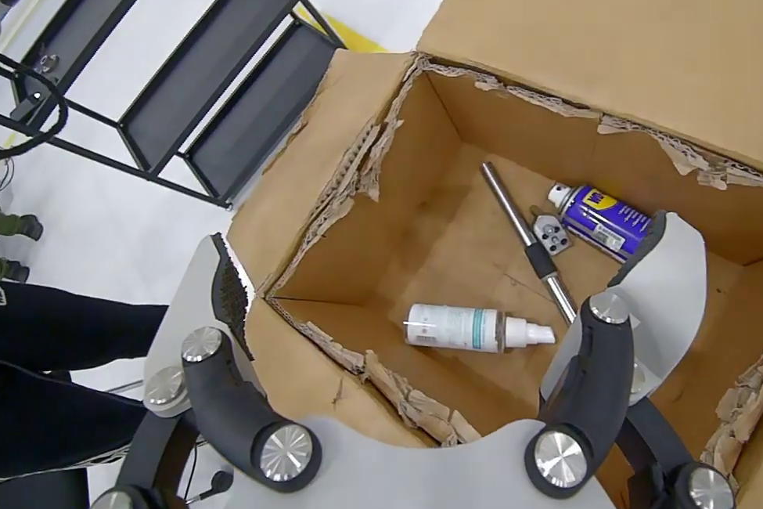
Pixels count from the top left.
**Suppose you trimmed away the right half of the picture. Would most of the black grip remain?**
No.

**If the black grip is the target, which direction of camera turn would correct the aim, right or left?**
Right.

